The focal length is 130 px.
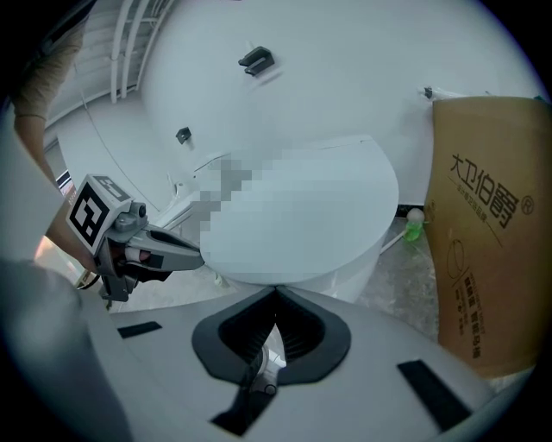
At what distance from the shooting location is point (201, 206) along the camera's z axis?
704 millimetres

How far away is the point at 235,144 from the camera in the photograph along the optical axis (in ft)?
3.10

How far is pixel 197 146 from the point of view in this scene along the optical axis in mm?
1177

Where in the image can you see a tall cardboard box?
[483, 259]

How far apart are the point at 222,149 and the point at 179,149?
3.072 ft

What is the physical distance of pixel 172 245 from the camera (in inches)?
5.75

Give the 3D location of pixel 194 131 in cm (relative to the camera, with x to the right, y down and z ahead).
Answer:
(-84.2, -93.8, 105.4)

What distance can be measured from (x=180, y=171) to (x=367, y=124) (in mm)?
2356

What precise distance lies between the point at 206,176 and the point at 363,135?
38.56 inches

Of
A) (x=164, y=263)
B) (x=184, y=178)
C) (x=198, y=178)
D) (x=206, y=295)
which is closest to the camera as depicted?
(x=164, y=263)

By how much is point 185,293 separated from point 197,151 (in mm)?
1418

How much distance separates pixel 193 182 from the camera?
170.8 cm

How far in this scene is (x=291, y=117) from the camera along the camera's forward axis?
632 millimetres

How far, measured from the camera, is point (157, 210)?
1698 mm

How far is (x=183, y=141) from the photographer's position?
3.641 feet

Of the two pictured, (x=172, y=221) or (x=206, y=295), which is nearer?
(x=172, y=221)

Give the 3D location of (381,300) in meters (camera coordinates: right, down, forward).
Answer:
(0.419, 0.312, 0.387)

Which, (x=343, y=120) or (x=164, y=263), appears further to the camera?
(x=343, y=120)
